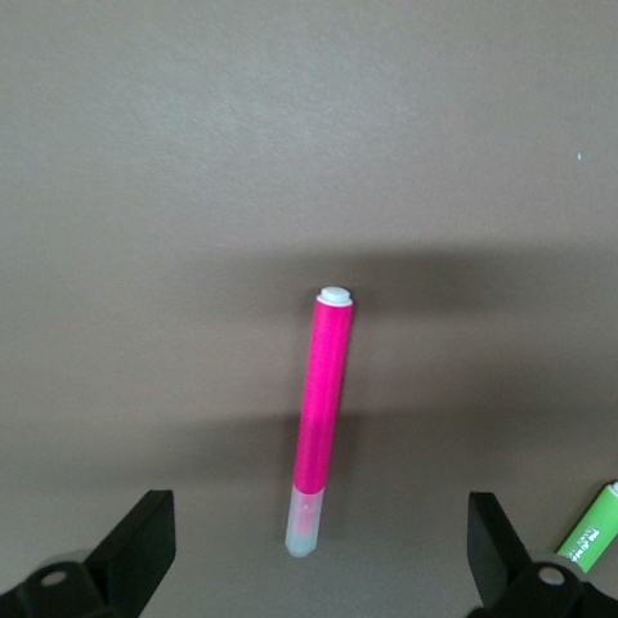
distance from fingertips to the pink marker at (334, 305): 8 cm
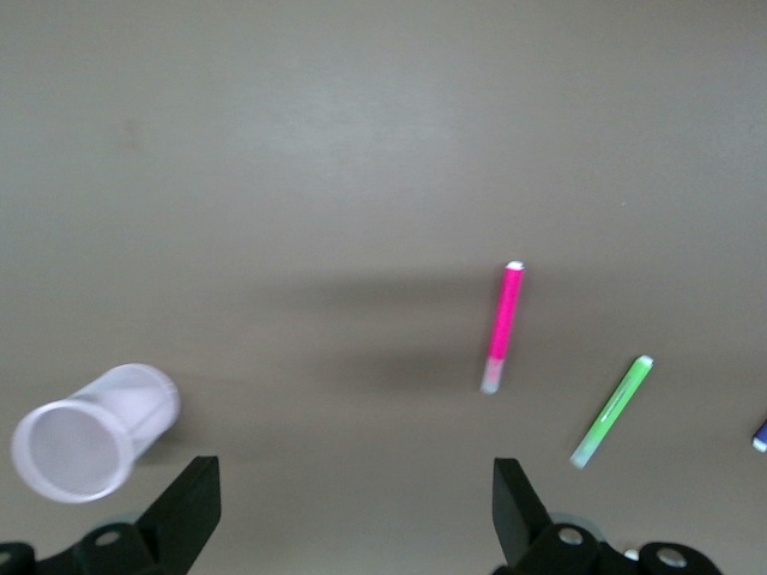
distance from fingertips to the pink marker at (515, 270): 31 cm
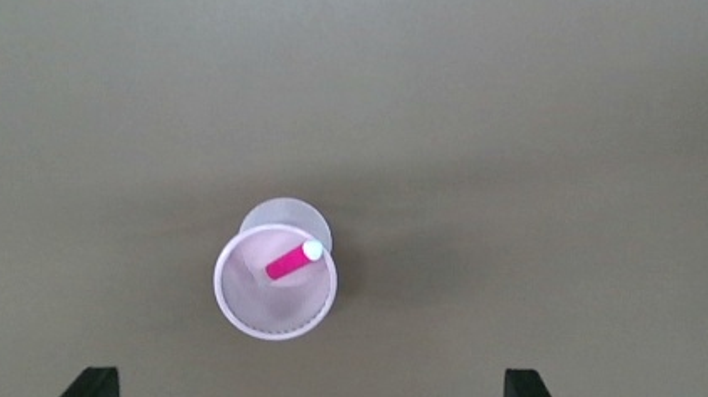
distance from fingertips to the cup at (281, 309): 37 cm
